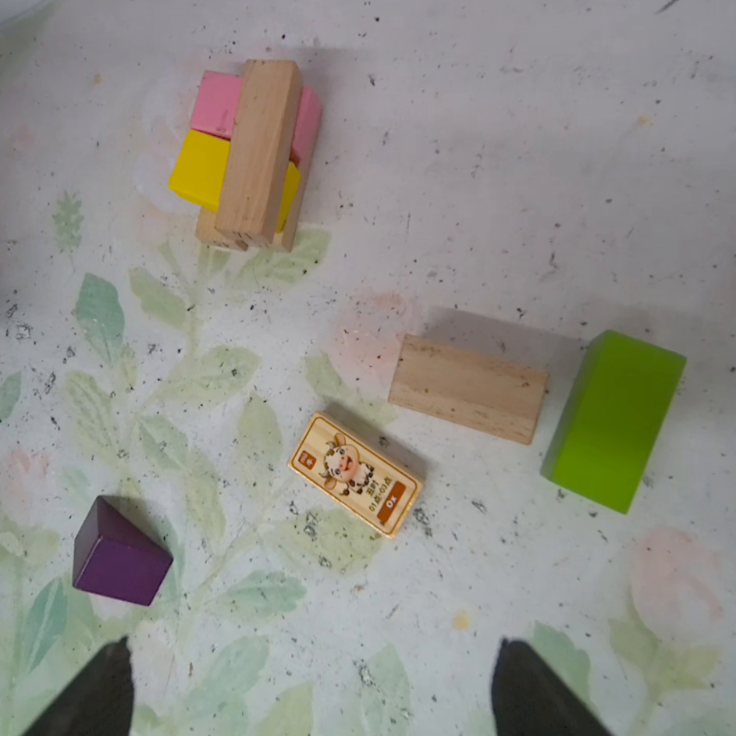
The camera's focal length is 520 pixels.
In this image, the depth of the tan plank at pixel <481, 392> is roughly 21.5 cm.
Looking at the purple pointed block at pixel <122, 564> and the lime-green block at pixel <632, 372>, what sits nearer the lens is the lime-green block.
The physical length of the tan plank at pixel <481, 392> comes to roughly 5.9 cm.
